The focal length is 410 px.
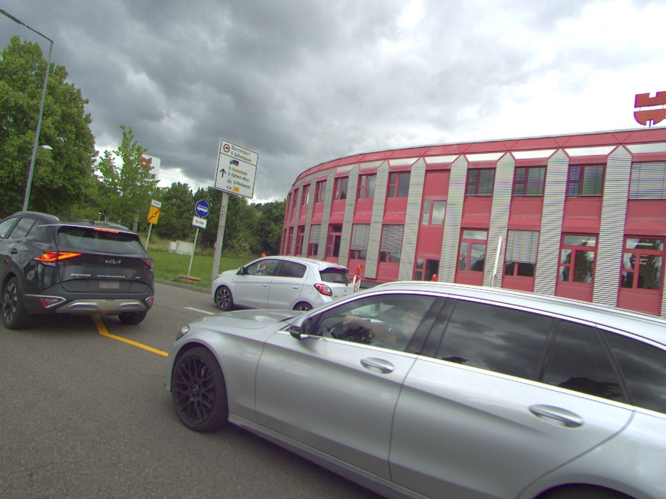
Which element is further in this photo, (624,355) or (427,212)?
(427,212)

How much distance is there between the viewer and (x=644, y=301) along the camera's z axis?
1542cm

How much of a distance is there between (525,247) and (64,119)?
29.0 metres

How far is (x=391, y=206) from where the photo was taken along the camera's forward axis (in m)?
22.2

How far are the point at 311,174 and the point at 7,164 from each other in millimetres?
17638

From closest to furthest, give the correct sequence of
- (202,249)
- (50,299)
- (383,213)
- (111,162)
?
1. (50,299)
2. (111,162)
3. (383,213)
4. (202,249)

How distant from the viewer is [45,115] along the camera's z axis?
25.1 m

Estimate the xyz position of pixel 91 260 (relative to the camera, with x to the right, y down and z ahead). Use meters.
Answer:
(-3.35, 0.15, 5.68)

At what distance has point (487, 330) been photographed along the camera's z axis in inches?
121

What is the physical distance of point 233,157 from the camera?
15.1m

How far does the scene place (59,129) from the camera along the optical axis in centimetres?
2592

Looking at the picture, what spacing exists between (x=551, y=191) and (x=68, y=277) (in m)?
17.9

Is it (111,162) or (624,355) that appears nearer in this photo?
(624,355)

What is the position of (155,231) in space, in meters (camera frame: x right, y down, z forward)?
(-25.43, -2.46, 59.16)

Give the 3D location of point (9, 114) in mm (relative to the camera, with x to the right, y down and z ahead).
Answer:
(-18558, -7422, 23741)

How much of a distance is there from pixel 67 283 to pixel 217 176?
9649 mm

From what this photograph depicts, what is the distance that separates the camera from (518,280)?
18.0m

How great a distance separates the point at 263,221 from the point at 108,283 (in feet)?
200

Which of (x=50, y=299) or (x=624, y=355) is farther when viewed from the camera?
(x=50, y=299)

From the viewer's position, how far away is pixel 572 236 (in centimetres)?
1752

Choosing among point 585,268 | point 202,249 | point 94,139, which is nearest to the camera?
point 585,268

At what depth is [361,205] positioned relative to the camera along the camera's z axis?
77.7ft

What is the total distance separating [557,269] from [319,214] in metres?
14.3
